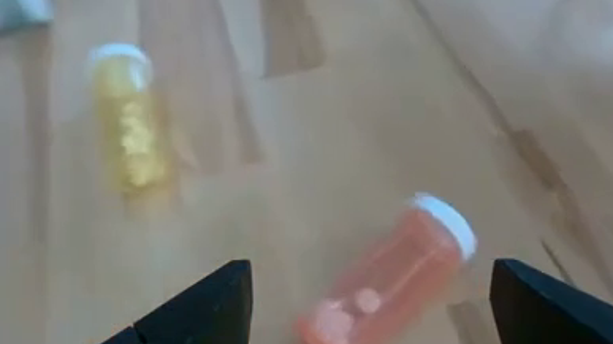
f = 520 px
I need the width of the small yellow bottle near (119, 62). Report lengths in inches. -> 0.9
